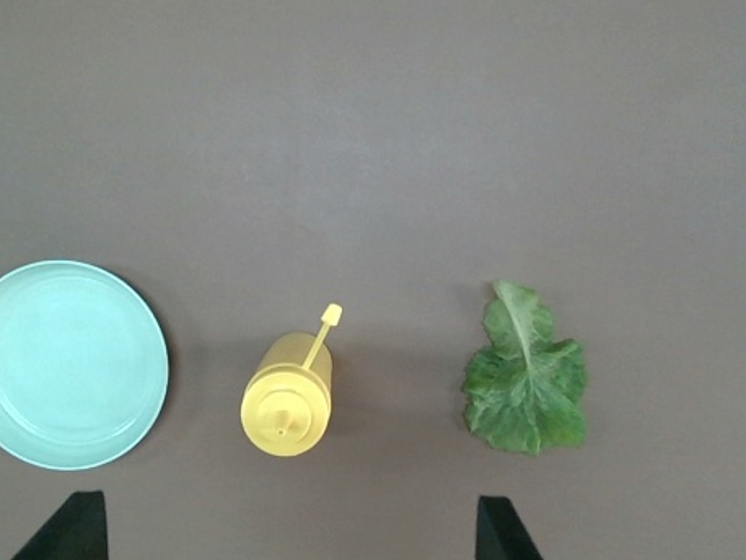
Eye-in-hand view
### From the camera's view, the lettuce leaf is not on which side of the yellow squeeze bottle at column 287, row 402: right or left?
Left.

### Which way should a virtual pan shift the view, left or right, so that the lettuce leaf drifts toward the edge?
Left.

